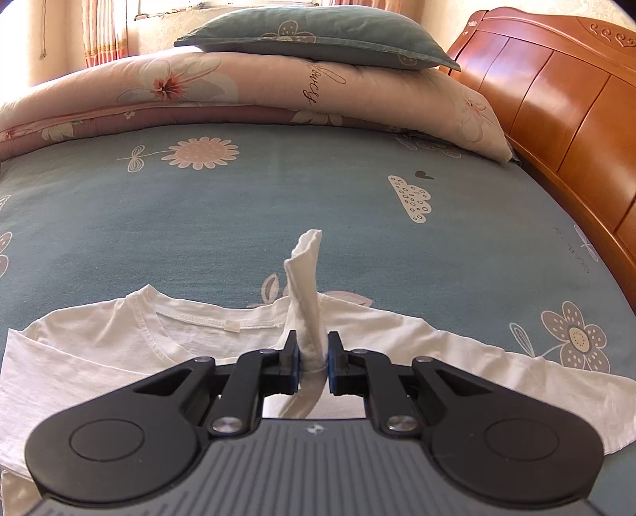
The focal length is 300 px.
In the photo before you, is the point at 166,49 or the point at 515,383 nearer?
the point at 515,383

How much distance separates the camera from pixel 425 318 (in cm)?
30.3

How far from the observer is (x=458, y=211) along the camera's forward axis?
0.467m

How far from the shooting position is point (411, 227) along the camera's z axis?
412 millimetres

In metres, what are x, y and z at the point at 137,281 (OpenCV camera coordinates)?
(-0.199, 0.015, 0.290)

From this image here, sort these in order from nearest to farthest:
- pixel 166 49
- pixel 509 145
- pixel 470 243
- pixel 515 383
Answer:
pixel 515 383 < pixel 470 243 < pixel 509 145 < pixel 166 49

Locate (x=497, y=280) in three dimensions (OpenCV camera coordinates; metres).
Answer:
(0.258, 0.019, 0.359)

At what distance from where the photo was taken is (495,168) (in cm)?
66.2

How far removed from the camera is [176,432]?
0.176 feet

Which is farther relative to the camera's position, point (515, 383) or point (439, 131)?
point (439, 131)

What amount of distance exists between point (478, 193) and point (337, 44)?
47.9 centimetres

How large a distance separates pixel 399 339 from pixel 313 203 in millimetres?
237

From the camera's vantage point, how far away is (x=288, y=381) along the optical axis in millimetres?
98

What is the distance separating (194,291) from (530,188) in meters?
0.815

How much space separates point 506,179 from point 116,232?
84.2cm

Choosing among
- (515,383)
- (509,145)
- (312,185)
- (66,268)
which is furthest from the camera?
(509,145)

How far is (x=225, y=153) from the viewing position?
0.517 meters

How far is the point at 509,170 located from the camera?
26.86 inches

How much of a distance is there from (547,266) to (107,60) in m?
2.670

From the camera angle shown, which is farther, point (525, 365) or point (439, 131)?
point (439, 131)

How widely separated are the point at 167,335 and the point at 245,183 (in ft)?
0.907

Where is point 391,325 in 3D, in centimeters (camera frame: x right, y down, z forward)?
(7.7, 5.8, 28.5)

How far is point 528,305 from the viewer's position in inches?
13.25
